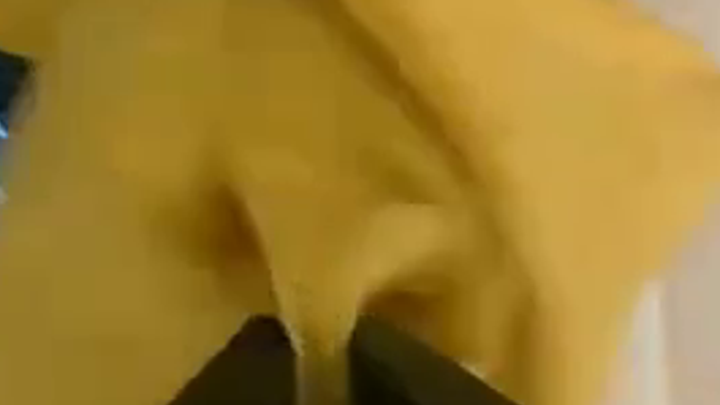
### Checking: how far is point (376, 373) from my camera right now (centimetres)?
The camera is 9.1 centimetres from point (376, 373).

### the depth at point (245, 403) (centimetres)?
7.8 centimetres or so.

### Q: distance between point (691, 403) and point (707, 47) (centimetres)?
That's roughly 12.3 centimetres.

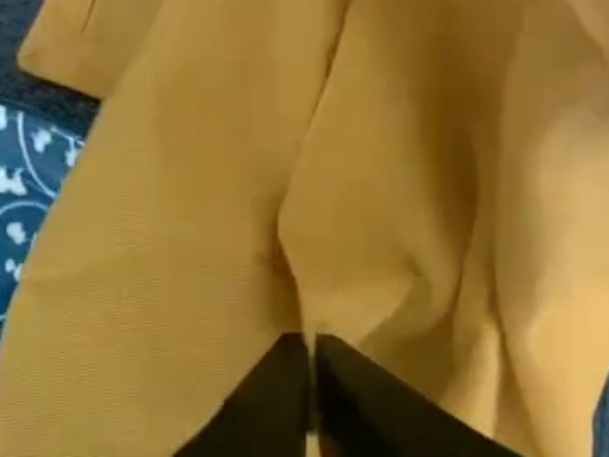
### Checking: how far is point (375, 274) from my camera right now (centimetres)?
The camera is 14.8 centimetres from point (375, 274).

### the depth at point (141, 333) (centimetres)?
14.2 centimetres or so.

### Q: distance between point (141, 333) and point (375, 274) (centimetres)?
That's roughly 6.4 centimetres.

